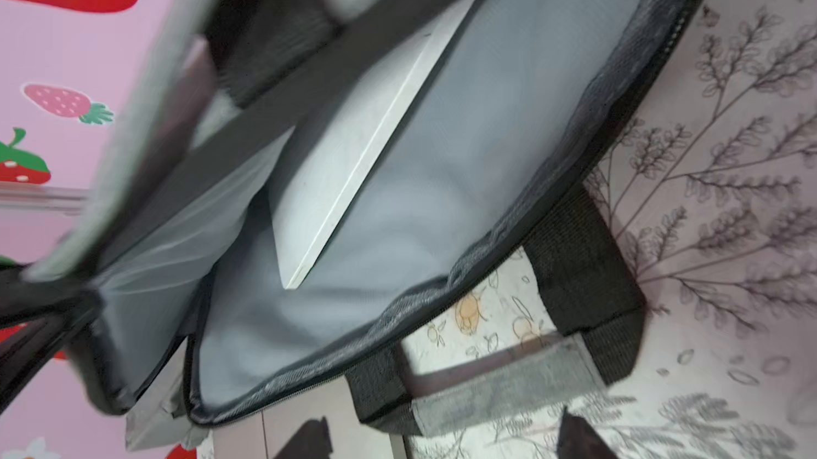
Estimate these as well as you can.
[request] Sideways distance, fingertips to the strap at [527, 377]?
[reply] 4 cm right.
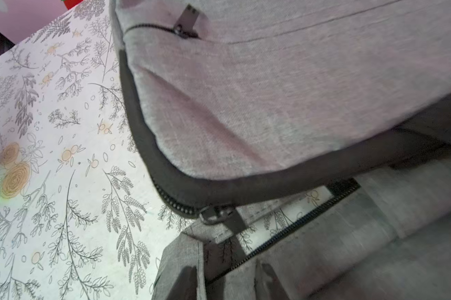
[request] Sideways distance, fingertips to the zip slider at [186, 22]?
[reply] 2 cm left.
